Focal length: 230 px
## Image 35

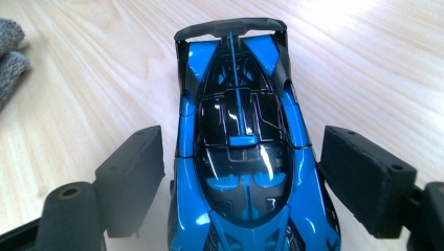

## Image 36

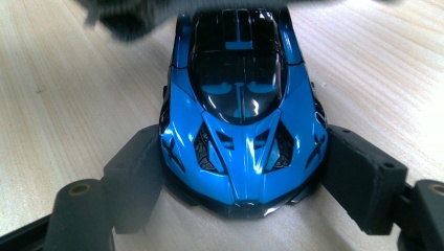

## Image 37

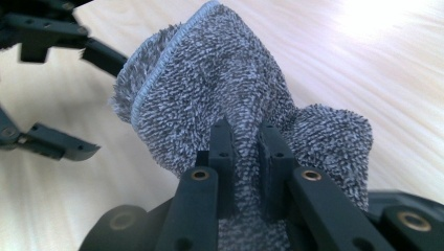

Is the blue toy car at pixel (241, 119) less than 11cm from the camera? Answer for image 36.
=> Yes
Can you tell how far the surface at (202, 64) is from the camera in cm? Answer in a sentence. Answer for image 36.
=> The surface at (202, 64) lies at roughly 8.6cm from the camera.
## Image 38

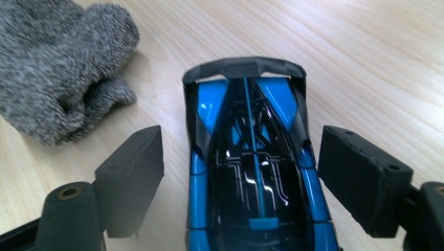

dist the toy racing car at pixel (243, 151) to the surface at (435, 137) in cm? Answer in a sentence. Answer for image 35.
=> The real-world distance between the toy racing car at pixel (243, 151) and the surface at (435, 137) is approximately 11.8cm.
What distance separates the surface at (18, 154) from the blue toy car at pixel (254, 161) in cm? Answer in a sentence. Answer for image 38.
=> Measured in 3D, the distance from the surface at (18, 154) to the blue toy car at pixel (254, 161) is 14.8cm.
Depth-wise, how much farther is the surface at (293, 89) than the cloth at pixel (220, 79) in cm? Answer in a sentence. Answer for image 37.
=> The distance from the camera to the surface at (293, 89) minus the distance to the cloth at pixel (220, 79) comes out to 12.3cm.
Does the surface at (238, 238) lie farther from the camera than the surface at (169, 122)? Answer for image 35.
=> No
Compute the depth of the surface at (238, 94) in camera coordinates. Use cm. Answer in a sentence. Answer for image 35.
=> The surface at (238, 94) lies at roughly 9.7cm from the camera.
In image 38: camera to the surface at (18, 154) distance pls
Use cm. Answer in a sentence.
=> From the look of it, the surface at (18, 154) is 14.2cm from the camera.
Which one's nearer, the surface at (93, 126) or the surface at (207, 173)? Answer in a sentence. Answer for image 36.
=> Between the surface at (93, 126) and the surface at (207, 173), the lens is nearest to the surface at (207, 173).
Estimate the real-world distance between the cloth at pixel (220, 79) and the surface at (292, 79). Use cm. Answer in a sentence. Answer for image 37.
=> The distance of the cloth at pixel (220, 79) from the surface at (292, 79) is about 15.1cm.
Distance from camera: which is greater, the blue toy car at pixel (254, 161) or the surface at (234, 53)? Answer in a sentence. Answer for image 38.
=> Of the blue toy car at pixel (254, 161) and the surface at (234, 53), the one sitting further away is the surface at (234, 53).
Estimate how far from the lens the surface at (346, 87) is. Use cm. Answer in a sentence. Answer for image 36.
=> The range from the camera to the surface at (346, 87) is 12.9cm.
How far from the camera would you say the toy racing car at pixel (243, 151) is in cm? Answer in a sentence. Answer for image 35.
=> From the lens, the toy racing car at pixel (243, 151) is about 8.8cm away.
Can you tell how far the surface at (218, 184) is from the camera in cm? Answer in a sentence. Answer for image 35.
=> The surface at (218, 184) sits 9.6cm from the camera.
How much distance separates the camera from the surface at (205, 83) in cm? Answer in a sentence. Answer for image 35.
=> The surface at (205, 83) sits 10.1cm from the camera.
